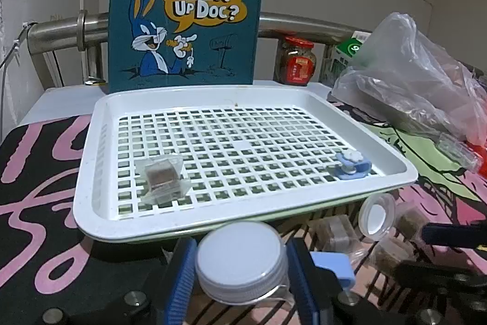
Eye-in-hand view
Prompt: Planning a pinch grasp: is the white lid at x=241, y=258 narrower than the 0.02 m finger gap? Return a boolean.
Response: false

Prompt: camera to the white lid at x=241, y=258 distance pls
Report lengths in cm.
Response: Close to 11.0 cm.

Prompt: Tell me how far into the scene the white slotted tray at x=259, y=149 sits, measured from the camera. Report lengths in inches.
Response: The white slotted tray at x=259, y=149 sits about 11.9 in away.

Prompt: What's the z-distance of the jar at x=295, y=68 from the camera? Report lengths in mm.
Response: The camera is 558 mm from the jar at x=295, y=68.

